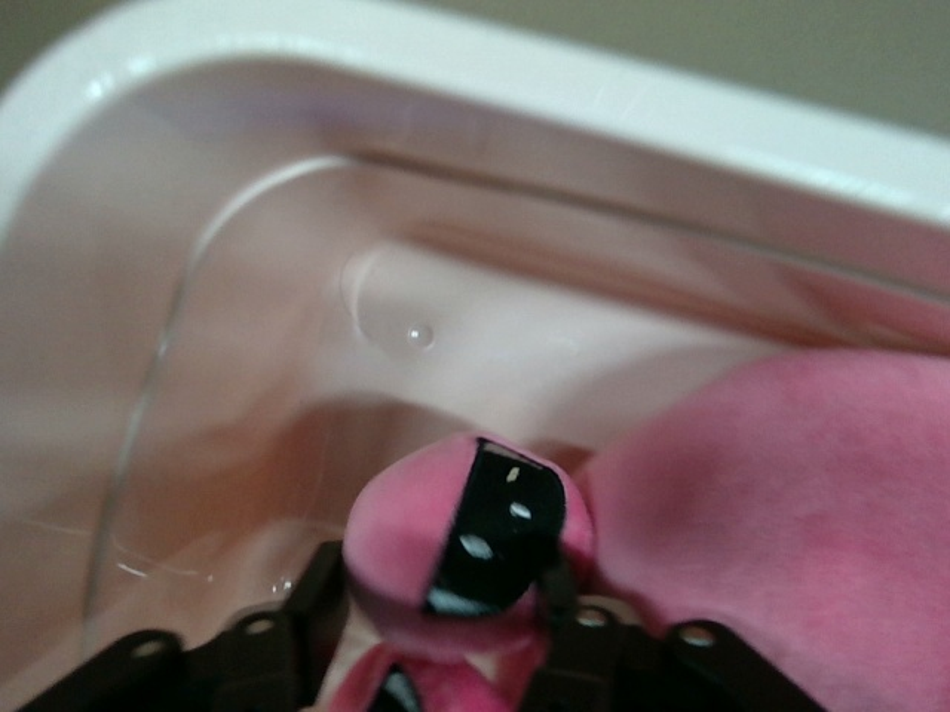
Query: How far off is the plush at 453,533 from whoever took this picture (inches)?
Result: 5.5
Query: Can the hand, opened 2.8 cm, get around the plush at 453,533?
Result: No.
